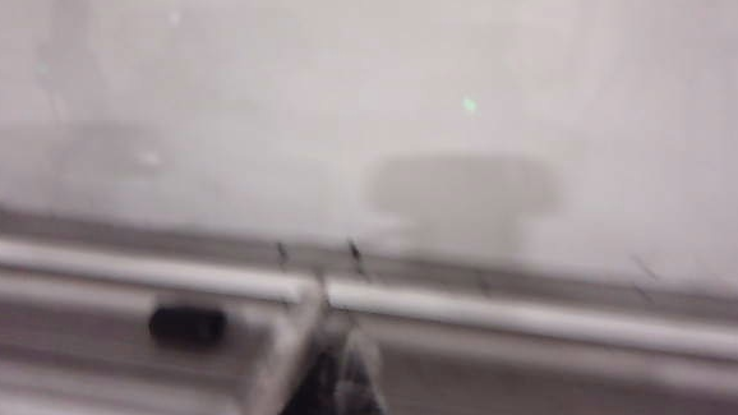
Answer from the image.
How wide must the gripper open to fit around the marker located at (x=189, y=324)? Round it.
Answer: From the image, the width of the marker located at (x=189, y=324) is estimated at 2 centimeters.
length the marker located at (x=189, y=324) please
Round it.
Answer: The estimated length of the marker located at (x=189, y=324) is 4 centimeters.
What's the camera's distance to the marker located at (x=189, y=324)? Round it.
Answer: From where the picture was taken, the marker located at (x=189, y=324) is about 29 centimeters away.
